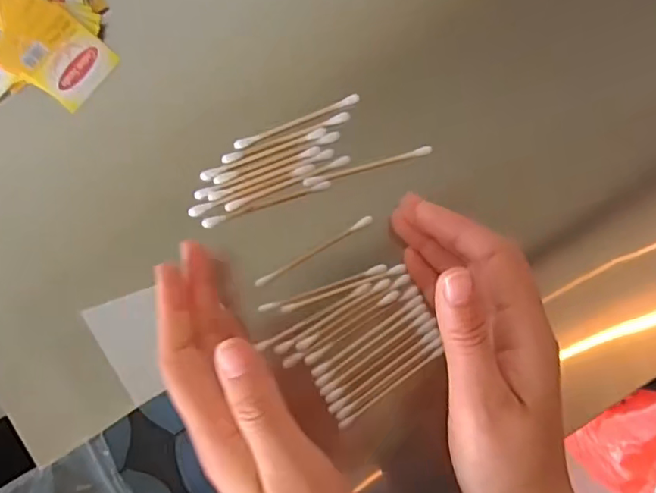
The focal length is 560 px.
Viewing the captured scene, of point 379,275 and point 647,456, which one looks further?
point 647,456

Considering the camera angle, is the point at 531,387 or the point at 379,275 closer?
the point at 531,387

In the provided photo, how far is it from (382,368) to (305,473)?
3.84 inches

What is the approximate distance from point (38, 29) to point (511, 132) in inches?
18.04

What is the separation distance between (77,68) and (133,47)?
0.284m

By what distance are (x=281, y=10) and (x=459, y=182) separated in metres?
0.280

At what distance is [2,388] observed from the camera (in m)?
0.293

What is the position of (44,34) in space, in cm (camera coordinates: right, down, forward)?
(-15.0, -11.2, 29.5)

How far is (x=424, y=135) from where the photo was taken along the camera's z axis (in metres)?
0.627

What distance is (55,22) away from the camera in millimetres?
295

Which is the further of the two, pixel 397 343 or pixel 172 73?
pixel 172 73

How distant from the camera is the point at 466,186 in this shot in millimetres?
624

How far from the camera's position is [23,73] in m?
0.296

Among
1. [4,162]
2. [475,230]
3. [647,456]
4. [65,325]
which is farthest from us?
[647,456]

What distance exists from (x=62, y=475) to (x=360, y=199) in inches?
17.14

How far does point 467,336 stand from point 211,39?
0.504 m

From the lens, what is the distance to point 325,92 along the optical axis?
652 mm

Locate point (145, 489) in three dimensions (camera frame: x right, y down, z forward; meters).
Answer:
(-0.093, 0.124, 0.285)

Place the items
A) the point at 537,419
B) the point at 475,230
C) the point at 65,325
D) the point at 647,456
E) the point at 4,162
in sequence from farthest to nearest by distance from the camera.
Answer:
the point at 647,456 → the point at 4,162 → the point at 65,325 → the point at 475,230 → the point at 537,419

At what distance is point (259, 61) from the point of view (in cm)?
64.0

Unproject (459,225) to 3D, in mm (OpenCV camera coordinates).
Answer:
(59, -9, 249)

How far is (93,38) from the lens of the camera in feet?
0.987

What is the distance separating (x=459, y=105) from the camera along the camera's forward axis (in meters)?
0.609
